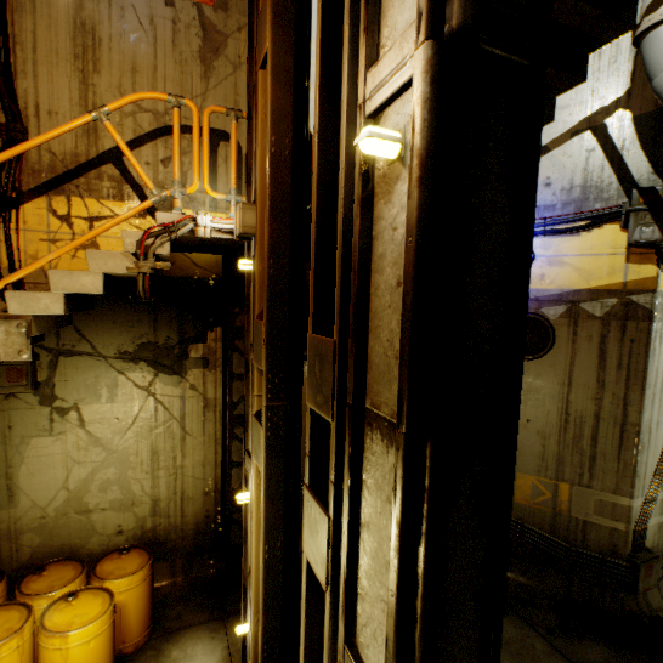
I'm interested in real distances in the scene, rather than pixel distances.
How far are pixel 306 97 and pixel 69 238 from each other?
4.12 m

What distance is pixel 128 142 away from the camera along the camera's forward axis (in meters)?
6.05

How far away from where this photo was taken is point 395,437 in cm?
164

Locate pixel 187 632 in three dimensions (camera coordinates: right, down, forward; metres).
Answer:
(-2.18, 4.55, 5.78)

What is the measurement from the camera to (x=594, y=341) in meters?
6.32

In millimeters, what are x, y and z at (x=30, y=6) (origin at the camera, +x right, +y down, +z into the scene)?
(-4152, -4478, 5485)

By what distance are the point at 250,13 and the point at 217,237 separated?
254 cm

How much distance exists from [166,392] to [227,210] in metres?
3.26

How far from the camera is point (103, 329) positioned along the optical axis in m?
6.12

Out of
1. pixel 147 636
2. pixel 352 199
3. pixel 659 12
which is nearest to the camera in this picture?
pixel 352 199

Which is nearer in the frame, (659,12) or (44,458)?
(659,12)

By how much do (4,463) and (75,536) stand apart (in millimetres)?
1591

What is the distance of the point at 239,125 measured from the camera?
6669mm

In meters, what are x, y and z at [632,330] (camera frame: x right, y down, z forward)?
(4.69, 0.00, 6.05)

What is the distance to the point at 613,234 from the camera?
613 centimetres

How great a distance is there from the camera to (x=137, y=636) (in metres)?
5.41

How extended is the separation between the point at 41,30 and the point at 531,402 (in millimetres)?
9445

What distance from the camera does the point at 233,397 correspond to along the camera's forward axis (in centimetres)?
646

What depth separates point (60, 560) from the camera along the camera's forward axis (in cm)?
558

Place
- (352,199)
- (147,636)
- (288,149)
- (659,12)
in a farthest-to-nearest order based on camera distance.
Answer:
(147,636) > (659,12) > (288,149) > (352,199)

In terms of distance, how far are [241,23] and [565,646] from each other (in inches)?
435

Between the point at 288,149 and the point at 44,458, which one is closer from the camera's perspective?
the point at 288,149

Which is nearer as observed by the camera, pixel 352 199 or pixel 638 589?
pixel 352 199
